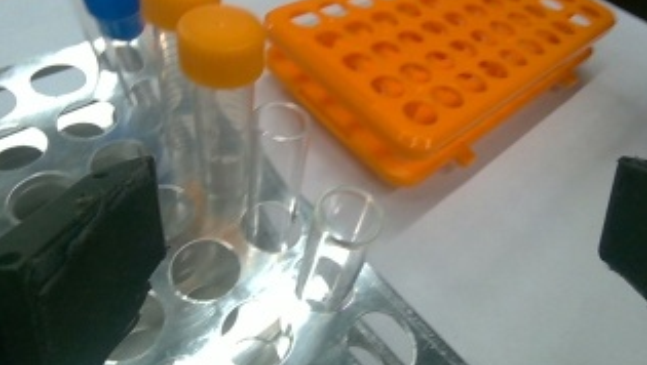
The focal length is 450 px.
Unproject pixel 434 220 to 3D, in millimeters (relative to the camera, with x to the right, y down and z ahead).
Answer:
(60, 20, 240)

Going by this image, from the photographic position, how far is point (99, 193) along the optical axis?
0.239ft

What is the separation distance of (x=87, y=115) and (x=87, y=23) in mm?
32

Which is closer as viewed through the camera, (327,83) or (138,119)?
(138,119)

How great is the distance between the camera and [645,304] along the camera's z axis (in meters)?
0.228

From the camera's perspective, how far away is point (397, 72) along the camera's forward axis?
0.234 m

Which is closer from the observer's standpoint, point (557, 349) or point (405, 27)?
point (557, 349)

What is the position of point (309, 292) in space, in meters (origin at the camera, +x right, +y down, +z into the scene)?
(-0.004, 0.031, 0.126)

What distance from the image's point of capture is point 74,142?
5.62 inches

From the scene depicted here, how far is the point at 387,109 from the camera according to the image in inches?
8.41

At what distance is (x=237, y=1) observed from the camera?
1.101 feet

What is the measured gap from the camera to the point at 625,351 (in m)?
0.210

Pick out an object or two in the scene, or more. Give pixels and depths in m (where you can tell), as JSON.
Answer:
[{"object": "metal rack", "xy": [23, 124], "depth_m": 0.144}, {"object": "uncapped tube", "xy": [341, 242]}]

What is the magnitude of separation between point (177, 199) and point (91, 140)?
0.119 ft

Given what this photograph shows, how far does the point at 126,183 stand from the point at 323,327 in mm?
68

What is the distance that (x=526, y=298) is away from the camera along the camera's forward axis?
220mm

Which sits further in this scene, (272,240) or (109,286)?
(272,240)

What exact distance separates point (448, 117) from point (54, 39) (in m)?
0.244
